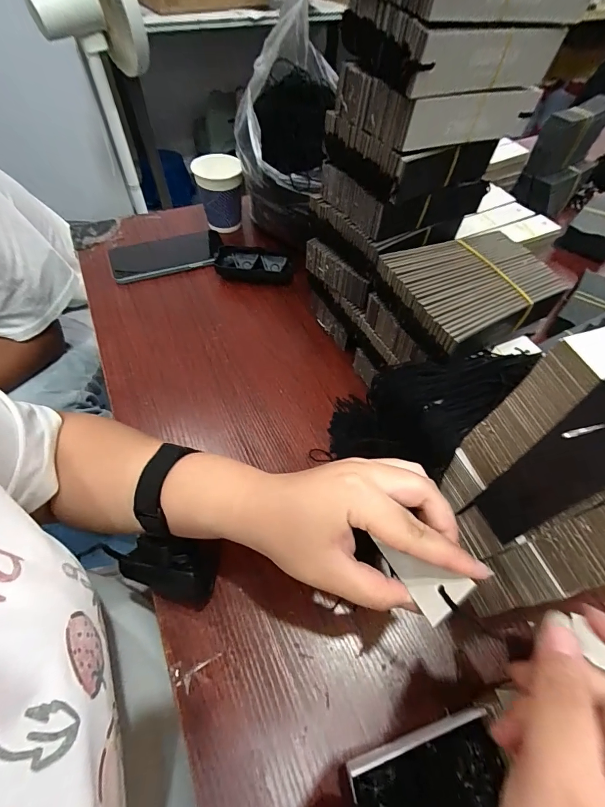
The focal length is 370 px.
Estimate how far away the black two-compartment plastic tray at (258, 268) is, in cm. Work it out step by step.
Endpoints: (214, 263), (292, 268)
True size: about 11.0 cm
Size in the image = sqrt((292 - 214)^2 + (268 - 263)^2) = 78 px
Distance = focal length * true size / size in the image = 370 * 11.0 / 78 = 52.2 cm
